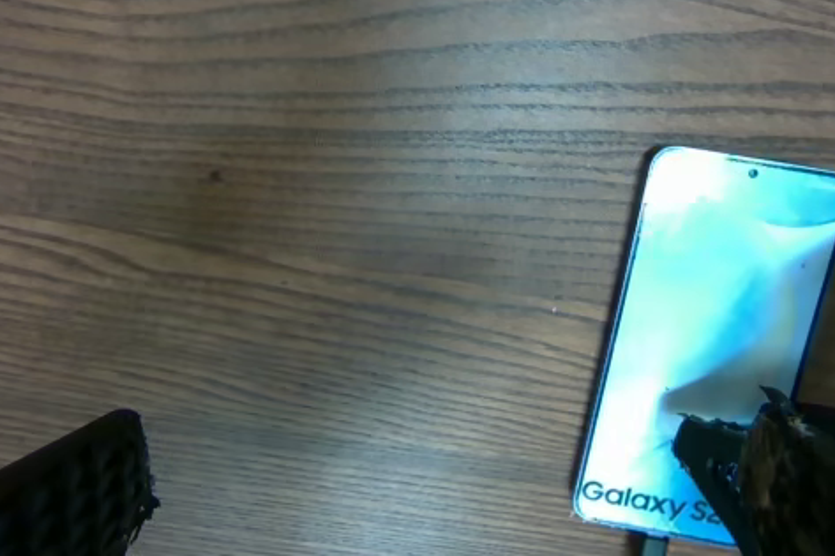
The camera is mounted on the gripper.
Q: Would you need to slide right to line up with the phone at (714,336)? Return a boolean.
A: true
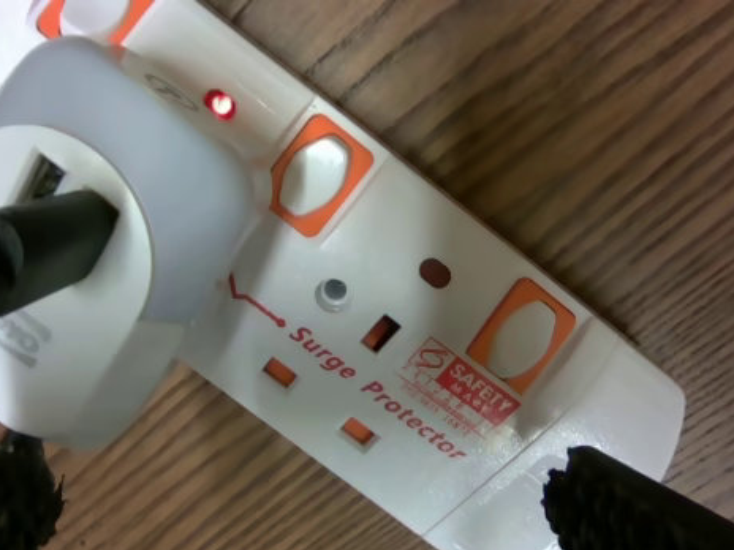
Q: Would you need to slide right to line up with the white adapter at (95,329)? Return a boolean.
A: false
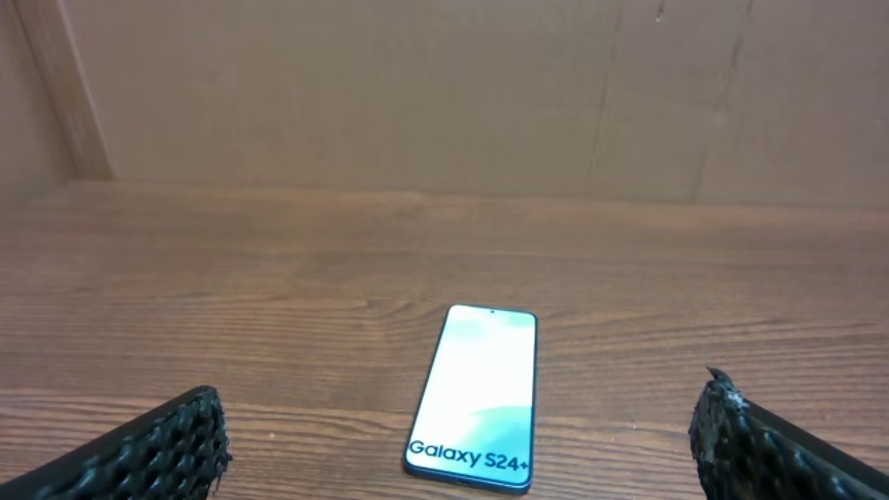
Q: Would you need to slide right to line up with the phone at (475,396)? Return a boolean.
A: true
